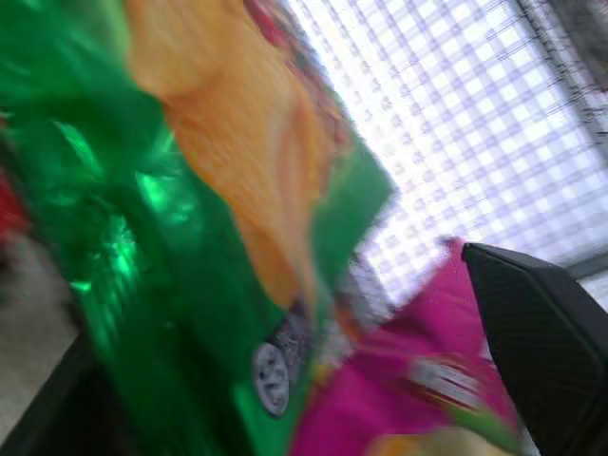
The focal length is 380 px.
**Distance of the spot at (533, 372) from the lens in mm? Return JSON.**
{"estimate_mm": 71}

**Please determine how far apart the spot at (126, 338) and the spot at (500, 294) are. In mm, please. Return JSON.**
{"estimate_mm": 79}

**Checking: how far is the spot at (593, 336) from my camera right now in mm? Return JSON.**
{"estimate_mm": 60}

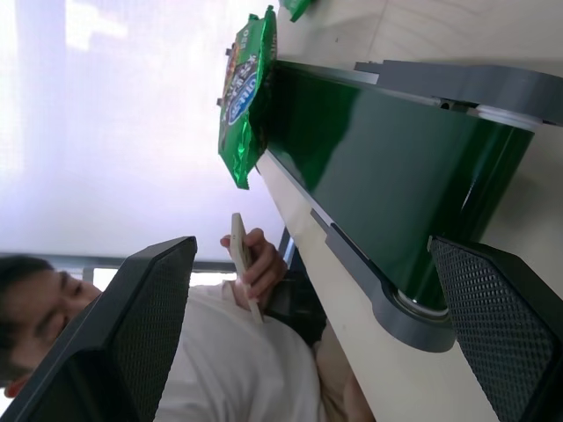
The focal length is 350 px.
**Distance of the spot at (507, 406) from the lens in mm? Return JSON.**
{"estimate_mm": 67}

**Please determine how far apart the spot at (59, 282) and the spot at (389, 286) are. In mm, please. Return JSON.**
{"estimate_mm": 577}

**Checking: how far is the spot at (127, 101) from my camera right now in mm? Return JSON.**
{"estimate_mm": 866}

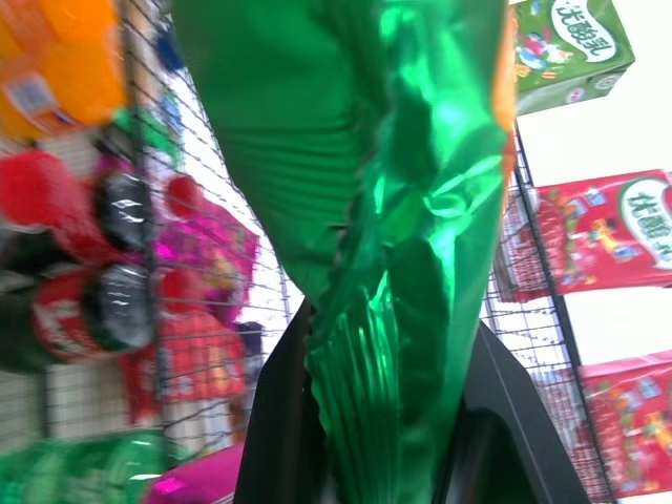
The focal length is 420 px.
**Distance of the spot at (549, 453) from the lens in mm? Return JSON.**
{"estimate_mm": 58}

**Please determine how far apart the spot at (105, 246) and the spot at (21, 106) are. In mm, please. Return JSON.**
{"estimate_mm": 116}

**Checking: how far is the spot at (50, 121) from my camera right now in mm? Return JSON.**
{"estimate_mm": 298}

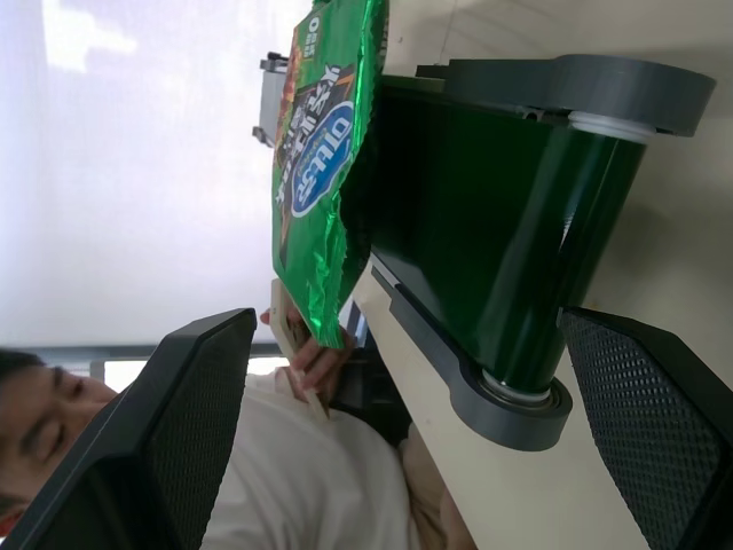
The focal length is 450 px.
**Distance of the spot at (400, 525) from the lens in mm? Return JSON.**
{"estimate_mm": 664}

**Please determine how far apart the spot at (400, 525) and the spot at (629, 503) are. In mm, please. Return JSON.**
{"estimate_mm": 677}

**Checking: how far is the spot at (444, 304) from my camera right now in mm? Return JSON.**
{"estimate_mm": 138}

